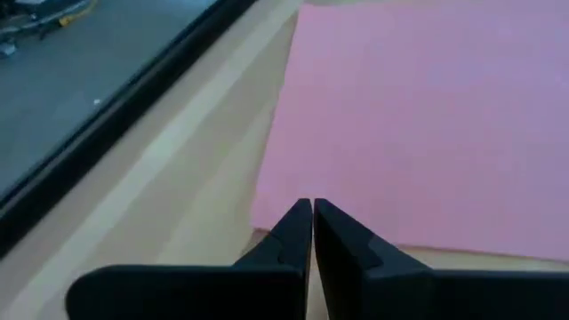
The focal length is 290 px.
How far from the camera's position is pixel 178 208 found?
0.623 feet

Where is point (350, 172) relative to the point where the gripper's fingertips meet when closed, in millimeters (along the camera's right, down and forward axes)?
(30, -13, 71)

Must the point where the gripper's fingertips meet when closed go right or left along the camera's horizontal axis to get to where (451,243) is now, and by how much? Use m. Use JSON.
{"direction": "right", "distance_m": 0.078}

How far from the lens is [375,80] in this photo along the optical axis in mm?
222

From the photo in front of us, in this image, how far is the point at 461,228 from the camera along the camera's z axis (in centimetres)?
15.7

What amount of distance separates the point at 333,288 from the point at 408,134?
0.477ft

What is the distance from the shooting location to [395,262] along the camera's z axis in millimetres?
60

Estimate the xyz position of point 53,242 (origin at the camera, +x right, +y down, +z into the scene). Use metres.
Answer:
(-0.154, 0.052, 0.187)

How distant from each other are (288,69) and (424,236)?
6.40 inches

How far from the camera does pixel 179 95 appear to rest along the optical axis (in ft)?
0.831

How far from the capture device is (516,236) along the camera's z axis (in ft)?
0.492

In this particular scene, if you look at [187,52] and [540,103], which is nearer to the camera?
[540,103]

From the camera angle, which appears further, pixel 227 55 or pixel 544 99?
pixel 227 55

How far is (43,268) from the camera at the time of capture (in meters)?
0.177

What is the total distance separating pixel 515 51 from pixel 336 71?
0.138m

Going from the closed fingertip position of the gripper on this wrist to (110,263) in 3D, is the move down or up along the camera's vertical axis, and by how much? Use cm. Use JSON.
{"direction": "down", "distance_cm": 4.2}

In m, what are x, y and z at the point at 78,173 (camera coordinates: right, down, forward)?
(-0.157, 0.008, 0.215)

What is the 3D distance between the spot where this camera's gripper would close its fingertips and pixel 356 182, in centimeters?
7.5

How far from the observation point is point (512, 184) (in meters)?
0.166

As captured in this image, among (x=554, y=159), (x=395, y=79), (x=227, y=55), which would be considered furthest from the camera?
(x=227, y=55)

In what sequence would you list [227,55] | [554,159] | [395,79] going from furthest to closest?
[227,55] > [395,79] > [554,159]

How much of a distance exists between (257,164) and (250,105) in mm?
62

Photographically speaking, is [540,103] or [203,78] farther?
[203,78]

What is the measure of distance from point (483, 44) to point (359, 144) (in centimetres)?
14.2

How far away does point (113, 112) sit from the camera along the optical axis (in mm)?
234

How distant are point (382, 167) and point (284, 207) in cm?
6.8

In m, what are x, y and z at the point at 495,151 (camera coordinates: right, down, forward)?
(0.132, -0.007, 0.180)
